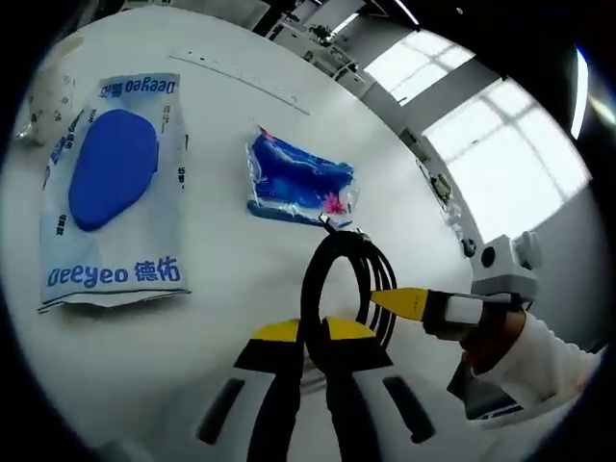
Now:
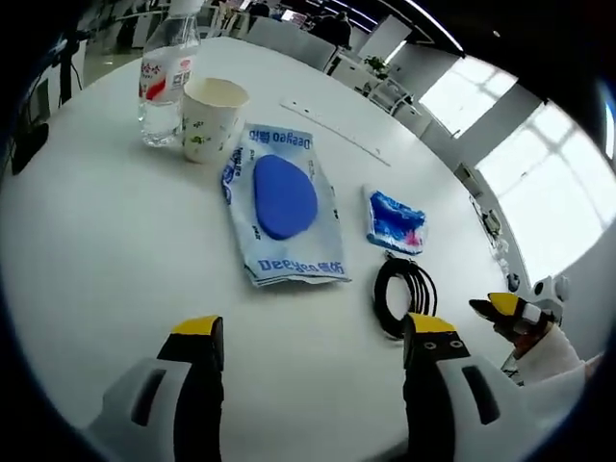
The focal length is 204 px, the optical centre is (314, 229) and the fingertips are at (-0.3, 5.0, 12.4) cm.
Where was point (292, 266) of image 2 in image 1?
[84, 277]
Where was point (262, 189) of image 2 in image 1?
[84, 158]
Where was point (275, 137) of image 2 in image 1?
[128, 86]
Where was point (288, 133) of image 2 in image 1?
[145, 78]
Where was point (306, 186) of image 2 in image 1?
[146, 141]
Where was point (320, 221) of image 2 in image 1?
[153, 192]
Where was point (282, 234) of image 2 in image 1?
[89, 222]
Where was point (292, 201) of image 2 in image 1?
[116, 168]
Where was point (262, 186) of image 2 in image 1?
[85, 154]
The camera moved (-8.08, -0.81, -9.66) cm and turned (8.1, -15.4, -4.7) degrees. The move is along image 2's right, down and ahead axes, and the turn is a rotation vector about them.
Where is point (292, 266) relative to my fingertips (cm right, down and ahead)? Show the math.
In image 1: (84, 277)
Lens distortion: too large to triangulate
Estimated depth ~ 16.9 cm
Right of the camera = (x - centre x) * depth / focal length = (292 - 314) * 16.9 / 204 = -1.8 cm
Down from the camera = (y - centre y) * depth / focal length = (266 - 229) * 16.9 / 204 = 3.1 cm
From the fingertips = (right, down, depth) - fingertips = (-1.8, 3.1, 16.9) - (-0.3, 5.0, 12.4) = (-1.5, -1.9, 4.5) cm
Between the fingers? no
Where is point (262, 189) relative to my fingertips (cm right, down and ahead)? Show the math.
In image 1: (84, 158)
Lens distortion: too large to triangulate
Estimated depth ~ 20.5 cm
Right of the camera ~ -5.4 cm
Down from the camera ~ -4.2 cm
From the fingertips = (right, down, depth) - fingertips = (-5.4, -4.2, 20.5) - (-0.3, 5.0, 12.4) = (-5.1, -9.2, 8.1) cm
Between the fingers? no
